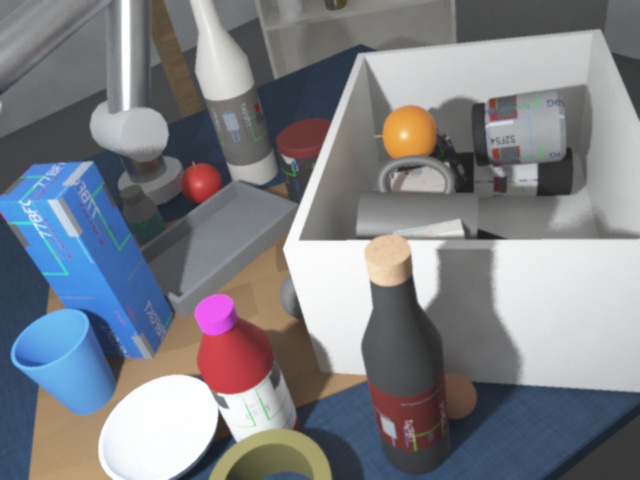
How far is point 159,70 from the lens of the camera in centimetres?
389.4

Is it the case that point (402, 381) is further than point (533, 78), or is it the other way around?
point (533, 78)

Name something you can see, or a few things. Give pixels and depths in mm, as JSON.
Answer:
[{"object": "ball", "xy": [459, 396], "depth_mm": 485}, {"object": "cup", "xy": [74, 371], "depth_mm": 542}]

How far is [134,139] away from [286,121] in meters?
0.305

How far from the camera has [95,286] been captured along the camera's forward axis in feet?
1.846

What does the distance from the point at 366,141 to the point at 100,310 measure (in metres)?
0.400

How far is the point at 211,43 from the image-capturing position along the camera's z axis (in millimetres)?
746

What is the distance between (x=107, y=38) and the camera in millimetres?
787

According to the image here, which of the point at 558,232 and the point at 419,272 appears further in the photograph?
the point at 558,232

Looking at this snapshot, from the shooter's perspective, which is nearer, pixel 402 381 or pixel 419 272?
pixel 402 381

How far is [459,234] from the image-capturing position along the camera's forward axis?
50.9 centimetres

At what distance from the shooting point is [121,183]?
0.890 m

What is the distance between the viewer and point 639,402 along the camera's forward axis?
49.0 cm

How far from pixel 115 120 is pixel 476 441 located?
64.1cm

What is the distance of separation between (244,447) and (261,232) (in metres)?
0.319

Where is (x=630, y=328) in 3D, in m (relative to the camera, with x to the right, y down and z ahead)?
(0.248, 0.071, 0.445)

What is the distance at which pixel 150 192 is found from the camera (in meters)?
0.863

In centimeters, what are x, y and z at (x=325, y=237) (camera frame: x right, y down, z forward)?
(0.5, -0.2, 55.6)
